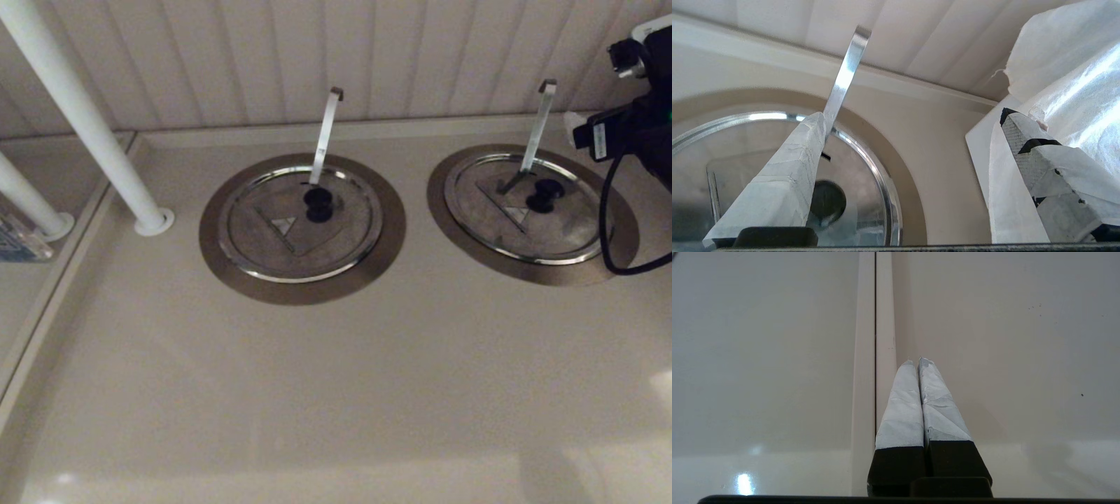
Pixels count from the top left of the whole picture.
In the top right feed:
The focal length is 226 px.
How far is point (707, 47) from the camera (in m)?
0.259
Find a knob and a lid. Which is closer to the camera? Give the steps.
Knob: at (829, 201), depth ≈ 22.6 cm
Lid: at (861, 189), depth ≈ 26.1 cm
Compare the depths: 22.6 < 26.1
Closer: knob
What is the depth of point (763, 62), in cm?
28.6
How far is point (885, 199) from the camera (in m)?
0.268
